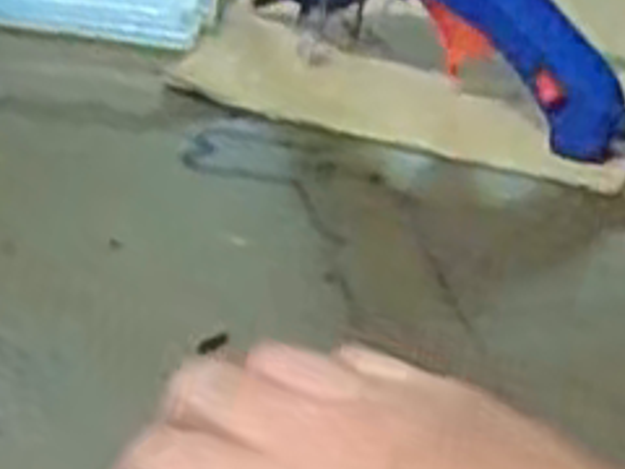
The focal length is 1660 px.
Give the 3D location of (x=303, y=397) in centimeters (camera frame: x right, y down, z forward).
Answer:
(-0.2, 3.6, 36.9)

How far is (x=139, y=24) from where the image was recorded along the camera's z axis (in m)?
0.594

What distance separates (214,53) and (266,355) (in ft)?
0.730

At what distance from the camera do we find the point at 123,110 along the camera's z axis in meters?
0.566

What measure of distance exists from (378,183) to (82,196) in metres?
0.093

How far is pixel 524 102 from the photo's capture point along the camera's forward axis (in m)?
0.564

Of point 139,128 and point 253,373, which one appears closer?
point 253,373

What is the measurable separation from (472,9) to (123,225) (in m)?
0.132

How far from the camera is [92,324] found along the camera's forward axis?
0.472 meters

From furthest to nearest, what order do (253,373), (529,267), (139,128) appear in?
(139,128), (529,267), (253,373)

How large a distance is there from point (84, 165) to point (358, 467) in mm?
222

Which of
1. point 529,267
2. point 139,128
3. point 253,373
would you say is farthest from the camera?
point 139,128

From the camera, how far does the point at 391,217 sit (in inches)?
20.31

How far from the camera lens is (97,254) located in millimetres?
502

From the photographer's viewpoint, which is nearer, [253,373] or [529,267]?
[253,373]

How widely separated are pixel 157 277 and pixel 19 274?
0.040 metres

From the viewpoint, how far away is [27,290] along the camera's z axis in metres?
0.486

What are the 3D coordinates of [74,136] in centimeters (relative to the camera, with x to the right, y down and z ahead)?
(-7.7, -3.2, 55.3)

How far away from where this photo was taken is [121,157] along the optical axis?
0.544m

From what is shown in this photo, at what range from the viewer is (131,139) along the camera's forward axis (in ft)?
1.814

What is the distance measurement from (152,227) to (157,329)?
0.163 feet

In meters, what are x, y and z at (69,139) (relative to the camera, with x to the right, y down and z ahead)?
(-0.078, -0.031, 0.550)
